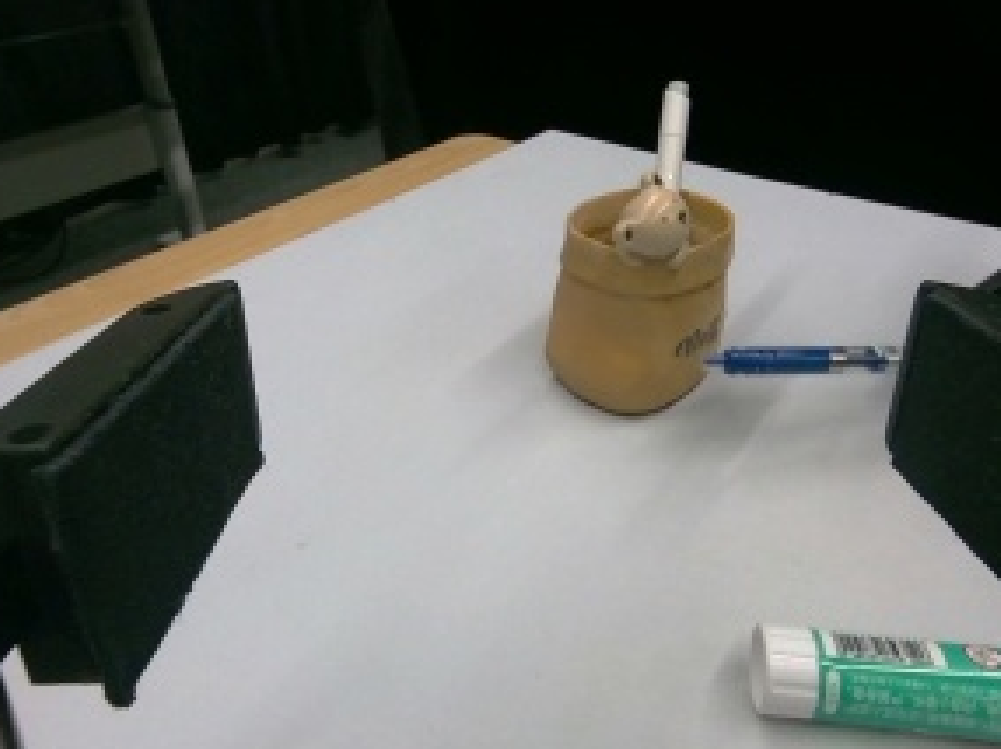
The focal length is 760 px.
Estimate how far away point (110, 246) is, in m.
1.996
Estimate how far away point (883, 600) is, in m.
0.255
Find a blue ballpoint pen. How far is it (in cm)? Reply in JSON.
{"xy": [740, 362], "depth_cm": 31.1}
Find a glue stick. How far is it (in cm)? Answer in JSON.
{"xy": [988, 694], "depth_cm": 20.1}
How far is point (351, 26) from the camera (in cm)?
267.2
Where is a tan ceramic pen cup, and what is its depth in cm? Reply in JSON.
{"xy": [638, 313], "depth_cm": 31.3}
